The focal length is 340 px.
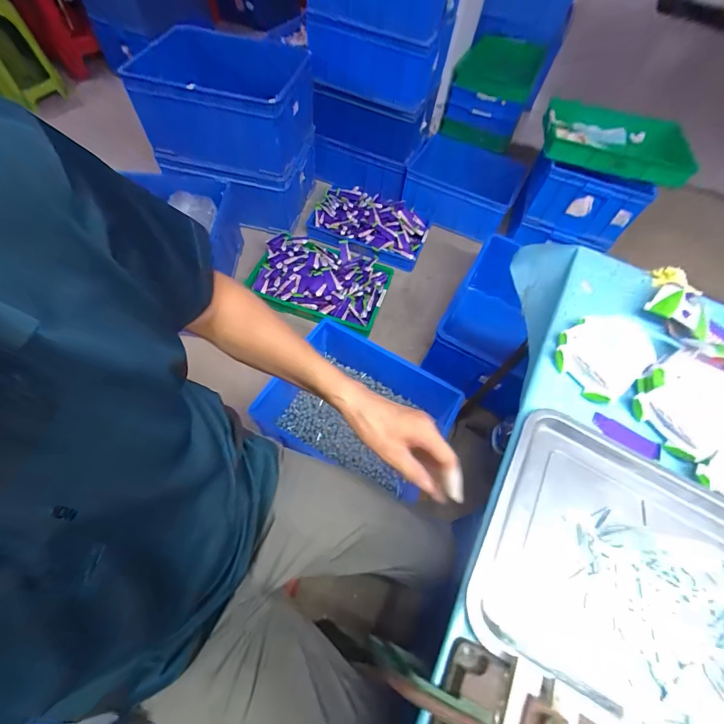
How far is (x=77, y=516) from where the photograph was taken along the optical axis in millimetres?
201

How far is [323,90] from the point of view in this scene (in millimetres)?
1390

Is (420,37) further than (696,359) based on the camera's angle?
Yes

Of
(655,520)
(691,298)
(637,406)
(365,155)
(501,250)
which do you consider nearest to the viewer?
(655,520)

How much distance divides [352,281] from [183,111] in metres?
0.81

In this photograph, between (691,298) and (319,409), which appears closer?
(691,298)

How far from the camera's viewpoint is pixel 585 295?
1.909 ft

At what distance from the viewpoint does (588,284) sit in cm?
59.7

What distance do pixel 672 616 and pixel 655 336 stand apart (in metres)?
0.40

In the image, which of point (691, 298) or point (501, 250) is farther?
point (501, 250)

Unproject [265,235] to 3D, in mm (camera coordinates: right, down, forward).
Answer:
(-452, -594, 1597)

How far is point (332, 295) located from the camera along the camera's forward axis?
1.33 meters

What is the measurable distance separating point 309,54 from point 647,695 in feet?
6.08

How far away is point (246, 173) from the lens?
4.326 ft

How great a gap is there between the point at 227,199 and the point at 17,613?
1.47 meters

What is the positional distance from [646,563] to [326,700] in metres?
0.42

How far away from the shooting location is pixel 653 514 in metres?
0.42

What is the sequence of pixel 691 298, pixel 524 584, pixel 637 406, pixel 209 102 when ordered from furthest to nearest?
pixel 209 102
pixel 691 298
pixel 637 406
pixel 524 584

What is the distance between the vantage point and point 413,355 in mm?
1404

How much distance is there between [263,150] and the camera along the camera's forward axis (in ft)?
4.11

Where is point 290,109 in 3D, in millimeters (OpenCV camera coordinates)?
(-252, -891, 1204)

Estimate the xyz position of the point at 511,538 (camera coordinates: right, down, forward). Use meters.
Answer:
(0.175, 0.206, 0.399)

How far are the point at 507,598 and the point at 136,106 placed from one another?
1637mm
